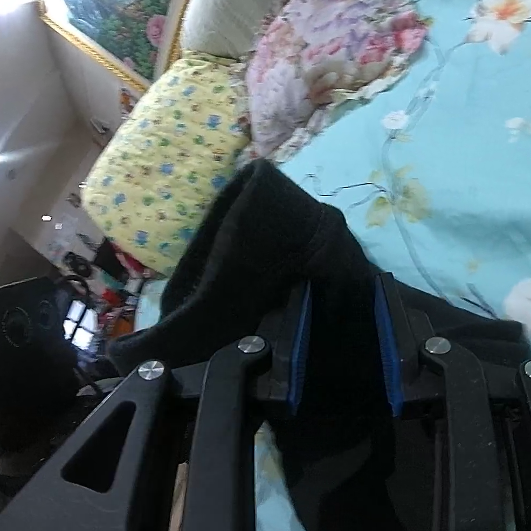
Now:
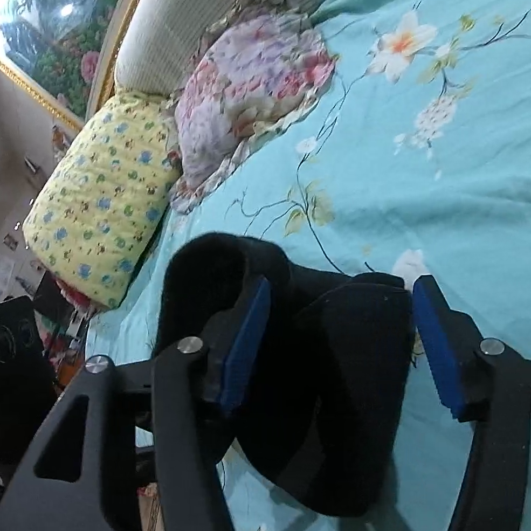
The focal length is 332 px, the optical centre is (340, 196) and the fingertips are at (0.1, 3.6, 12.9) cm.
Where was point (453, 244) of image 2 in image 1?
out of view
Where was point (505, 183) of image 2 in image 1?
out of view
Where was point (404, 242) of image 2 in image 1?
[524, 267]
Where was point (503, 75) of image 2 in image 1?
out of view
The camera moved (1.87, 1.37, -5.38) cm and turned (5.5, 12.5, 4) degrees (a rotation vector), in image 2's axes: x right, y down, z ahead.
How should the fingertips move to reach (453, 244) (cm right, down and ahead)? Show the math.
Same point in image 1: out of view, so can't triangulate
Depth by eye ≈ 16.8 cm
Right of the camera ≈ 6.0 cm
Down from the camera ≈ 2.6 cm
Offset = (right, down, depth) - fingertips = (6.0, 2.6, 16.8) - (0.1, 3.6, 12.9) = (5.9, -1.0, 3.9) cm
If I closed now, would that point be between the fingertips? no
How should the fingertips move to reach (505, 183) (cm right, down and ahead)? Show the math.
Same point in image 1: out of view, so can't triangulate
Depth by eye ≈ 15.5 cm
Right of the camera ≈ 8.5 cm
Down from the camera ≈ -0.7 cm
Offset = (right, down, depth) - fingertips = (8.5, -0.7, 15.5) - (0.1, 3.6, 12.9) = (8.4, -4.3, 2.6) cm
If I closed now, would that point be between the fingertips? no
